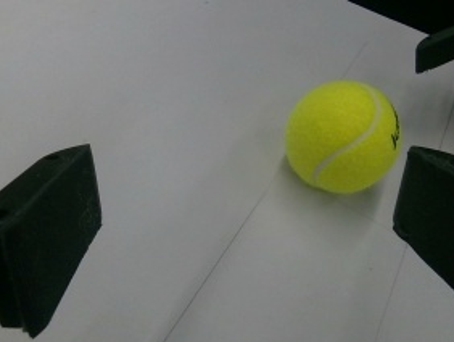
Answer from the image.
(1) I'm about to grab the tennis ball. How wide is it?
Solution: About 62 millimeters
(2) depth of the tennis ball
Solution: About 183 millimeters
